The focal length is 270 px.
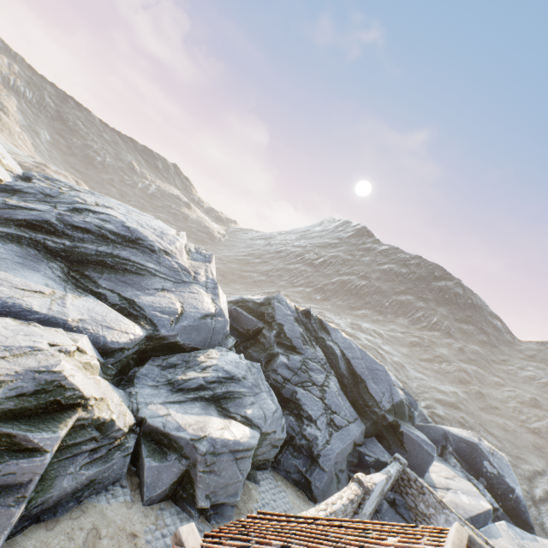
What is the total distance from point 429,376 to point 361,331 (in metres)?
14.2

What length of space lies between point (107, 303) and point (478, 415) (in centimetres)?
5481

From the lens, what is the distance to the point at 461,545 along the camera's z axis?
4086 mm

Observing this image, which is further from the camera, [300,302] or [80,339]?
[300,302]

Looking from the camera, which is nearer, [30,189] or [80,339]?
[80,339]

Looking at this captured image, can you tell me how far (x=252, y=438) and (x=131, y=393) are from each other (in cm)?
498

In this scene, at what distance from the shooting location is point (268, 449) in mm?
12516

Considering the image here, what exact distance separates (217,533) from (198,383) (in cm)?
676

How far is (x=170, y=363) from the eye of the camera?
12672mm

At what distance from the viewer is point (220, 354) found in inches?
569

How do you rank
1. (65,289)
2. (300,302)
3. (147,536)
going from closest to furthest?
(147,536) < (65,289) < (300,302)

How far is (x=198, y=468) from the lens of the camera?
908 cm

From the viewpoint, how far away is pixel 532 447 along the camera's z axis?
4119cm

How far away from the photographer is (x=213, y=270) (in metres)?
19.9

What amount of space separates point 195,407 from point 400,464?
38.0 ft

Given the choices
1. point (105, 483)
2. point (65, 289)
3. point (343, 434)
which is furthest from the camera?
point (343, 434)

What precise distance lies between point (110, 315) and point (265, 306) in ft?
40.3

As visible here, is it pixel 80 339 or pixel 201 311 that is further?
pixel 201 311

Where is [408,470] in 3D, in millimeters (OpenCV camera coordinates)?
(7148, 10416, 14523)

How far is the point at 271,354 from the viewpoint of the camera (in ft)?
59.1

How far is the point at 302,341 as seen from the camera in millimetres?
19062

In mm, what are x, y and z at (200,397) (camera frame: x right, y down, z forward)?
(-3077, 5200, 11516)

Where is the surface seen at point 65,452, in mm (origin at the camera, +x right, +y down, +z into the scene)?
(-5353, 4584, 7035)
